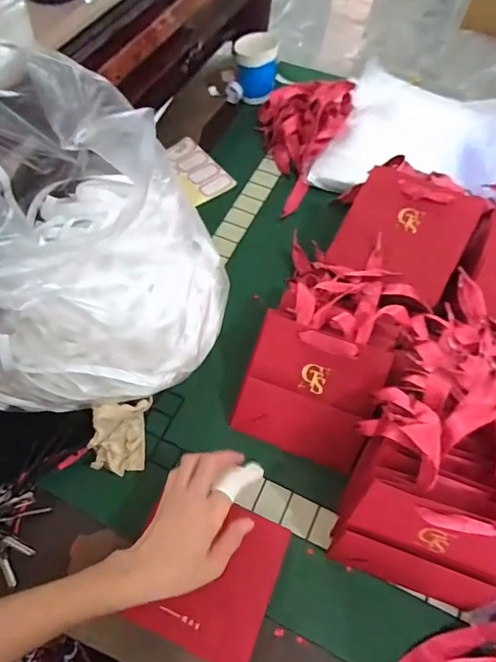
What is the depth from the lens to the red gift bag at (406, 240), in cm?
55.4
